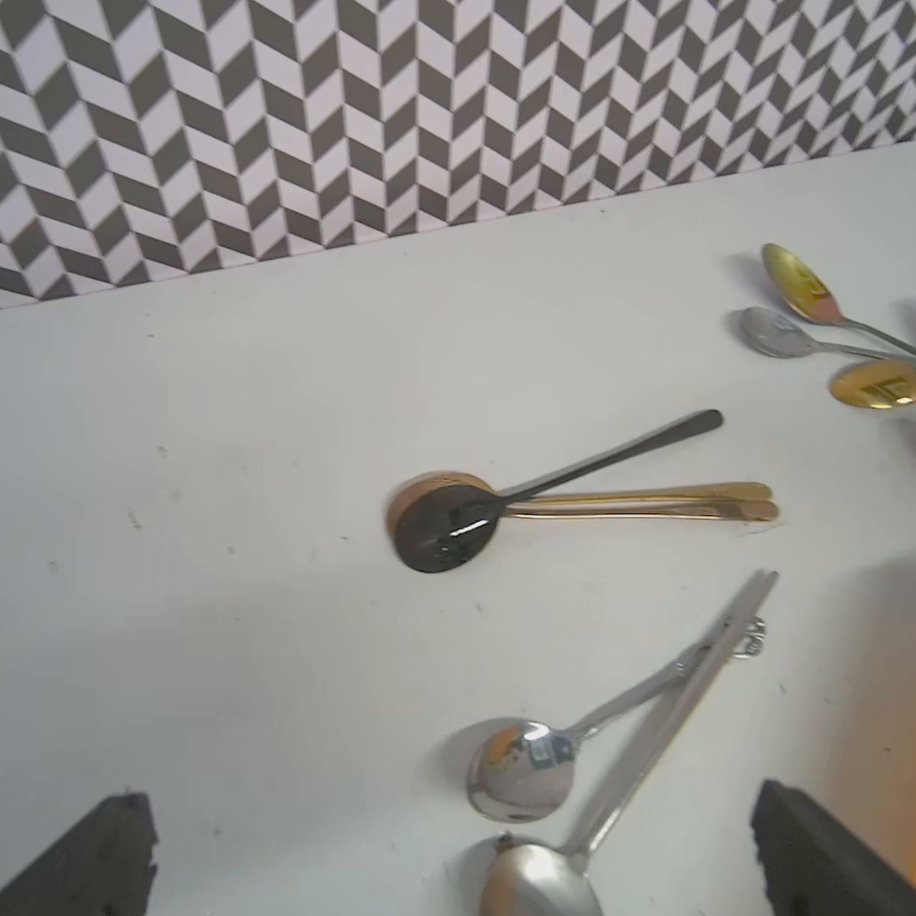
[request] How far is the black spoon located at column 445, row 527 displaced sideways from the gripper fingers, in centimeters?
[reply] 1.7 centimetres right
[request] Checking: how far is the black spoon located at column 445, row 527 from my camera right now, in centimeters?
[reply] 32.3 centimetres
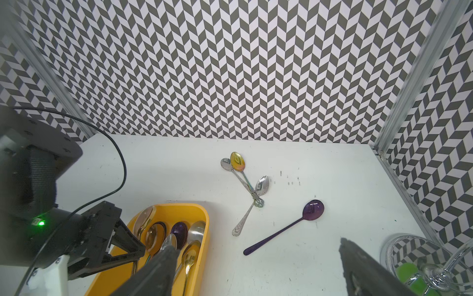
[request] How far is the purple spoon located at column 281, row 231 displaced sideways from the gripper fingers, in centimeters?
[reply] 7.7 centimetres right
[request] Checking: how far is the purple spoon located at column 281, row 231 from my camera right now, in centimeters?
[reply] 37.4 centimetres
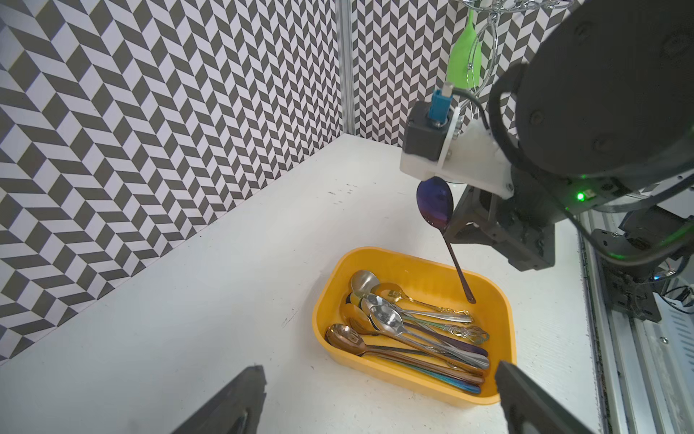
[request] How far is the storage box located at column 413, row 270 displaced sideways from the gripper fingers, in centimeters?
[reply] 7.9 centimetres right
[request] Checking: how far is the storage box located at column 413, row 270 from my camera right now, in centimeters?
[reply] 38.0 centimetres
